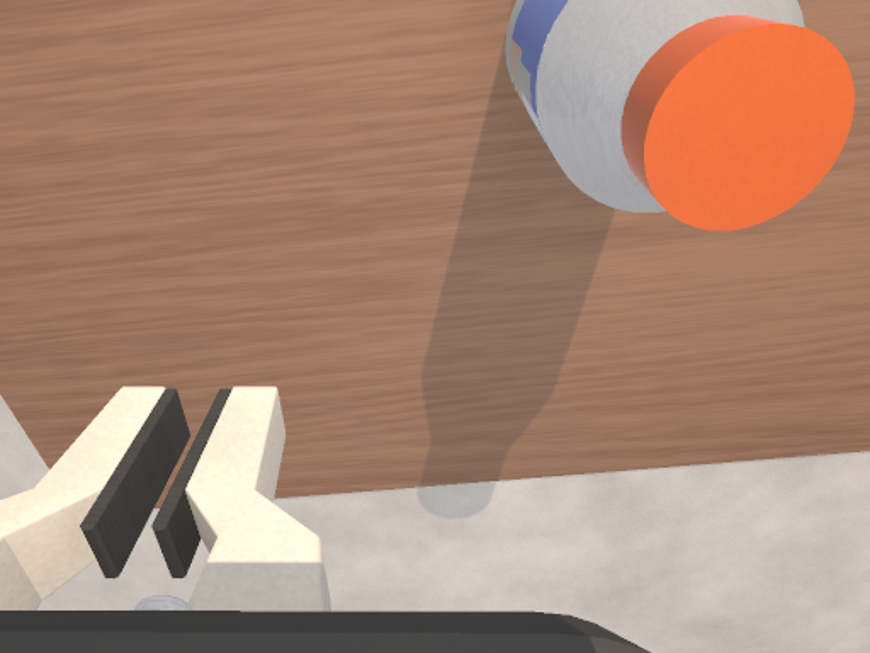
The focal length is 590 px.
(1) How far in front of the end effector tip, along its axis, is the bottle? A rough figure will do. Reply in plain English.
Solution: I'd say 12 mm.
(2) The distance from the gripper fingertips to the surface at column 699, row 519 is what? A rough figure will do. Reply in plain English.
Solution: Estimated at 272 mm.
(3) Report fingertip-to-surface at column 677, row 179 range. A rough figure will do. Reply in plain English.
Solution: Distance is 85 mm.
(4) How close are the fingertips to the surface at column 172, row 145, distance-wise? A rough figure will do. Reply in plain English.
Solution: Distance is 128 mm.
(5) Determine if the bottle is positioned left of the end effector. Yes or no?
Solution: no
